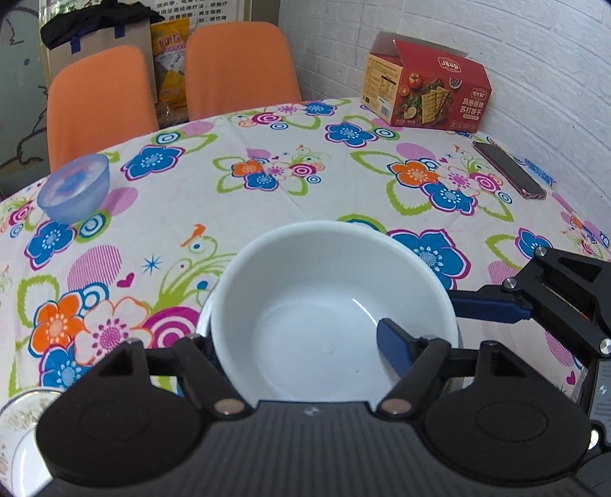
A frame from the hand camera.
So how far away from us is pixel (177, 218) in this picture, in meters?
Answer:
0.247 meters
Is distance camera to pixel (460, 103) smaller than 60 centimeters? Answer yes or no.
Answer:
yes
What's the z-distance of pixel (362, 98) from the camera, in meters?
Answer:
0.500 meters
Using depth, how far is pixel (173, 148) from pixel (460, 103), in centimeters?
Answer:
49.0 centimeters
